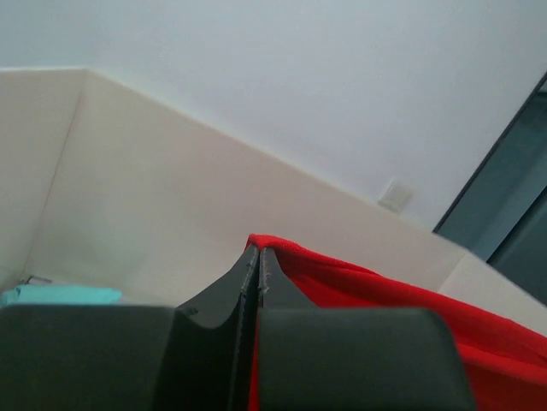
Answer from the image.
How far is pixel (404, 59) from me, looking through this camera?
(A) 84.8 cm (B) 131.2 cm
A
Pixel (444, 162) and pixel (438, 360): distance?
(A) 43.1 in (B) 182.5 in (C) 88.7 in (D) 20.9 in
A
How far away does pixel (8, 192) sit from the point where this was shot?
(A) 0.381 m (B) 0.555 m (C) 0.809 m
B
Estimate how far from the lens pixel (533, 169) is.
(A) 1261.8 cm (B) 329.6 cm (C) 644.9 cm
B
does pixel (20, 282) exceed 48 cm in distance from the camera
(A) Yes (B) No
A
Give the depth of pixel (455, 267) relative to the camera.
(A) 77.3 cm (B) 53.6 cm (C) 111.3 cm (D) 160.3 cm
C
